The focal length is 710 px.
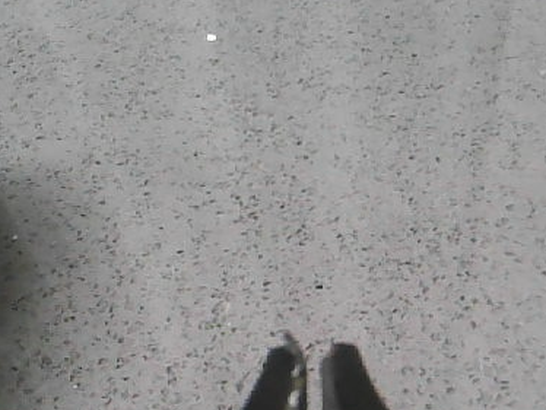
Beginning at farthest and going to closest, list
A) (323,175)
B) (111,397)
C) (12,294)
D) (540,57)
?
(540,57)
(323,175)
(12,294)
(111,397)

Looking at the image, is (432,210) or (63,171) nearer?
(432,210)

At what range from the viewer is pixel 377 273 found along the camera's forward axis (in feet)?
0.895

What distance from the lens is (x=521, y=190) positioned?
294 mm

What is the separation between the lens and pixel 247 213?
30.2 cm

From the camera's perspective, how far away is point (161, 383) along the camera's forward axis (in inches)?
9.86

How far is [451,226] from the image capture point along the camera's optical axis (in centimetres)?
28.5

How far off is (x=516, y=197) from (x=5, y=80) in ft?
0.883

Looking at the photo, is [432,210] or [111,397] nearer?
[111,397]

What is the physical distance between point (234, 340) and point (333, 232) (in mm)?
62

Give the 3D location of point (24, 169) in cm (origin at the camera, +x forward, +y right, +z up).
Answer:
(33.7, -11.5, 1.6)

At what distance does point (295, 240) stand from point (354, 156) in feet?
0.179

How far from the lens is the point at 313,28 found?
39.4 centimetres

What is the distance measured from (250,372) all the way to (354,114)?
144 mm

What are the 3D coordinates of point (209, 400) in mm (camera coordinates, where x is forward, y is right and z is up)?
(243, -21, -66)

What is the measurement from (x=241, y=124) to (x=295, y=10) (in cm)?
10.2

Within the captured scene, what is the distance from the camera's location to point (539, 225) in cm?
28.0

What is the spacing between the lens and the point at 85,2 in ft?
1.439

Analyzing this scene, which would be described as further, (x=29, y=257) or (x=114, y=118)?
(x=114, y=118)

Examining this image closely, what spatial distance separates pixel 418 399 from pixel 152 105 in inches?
7.92

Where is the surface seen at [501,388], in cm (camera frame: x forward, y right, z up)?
(23.4, 7.5, -6.1)

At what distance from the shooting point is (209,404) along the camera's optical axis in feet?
0.796

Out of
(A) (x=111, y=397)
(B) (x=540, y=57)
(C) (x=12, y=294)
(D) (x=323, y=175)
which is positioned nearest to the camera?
(A) (x=111, y=397)
